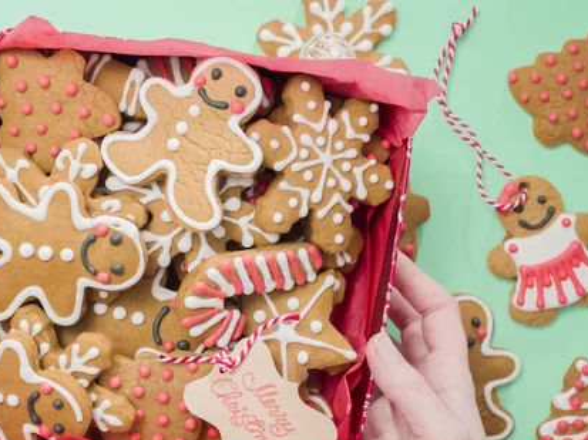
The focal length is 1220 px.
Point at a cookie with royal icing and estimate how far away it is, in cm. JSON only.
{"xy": [319, 165], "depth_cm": 65.0}
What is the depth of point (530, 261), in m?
0.750
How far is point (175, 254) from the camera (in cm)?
65.1
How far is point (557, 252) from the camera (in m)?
0.749
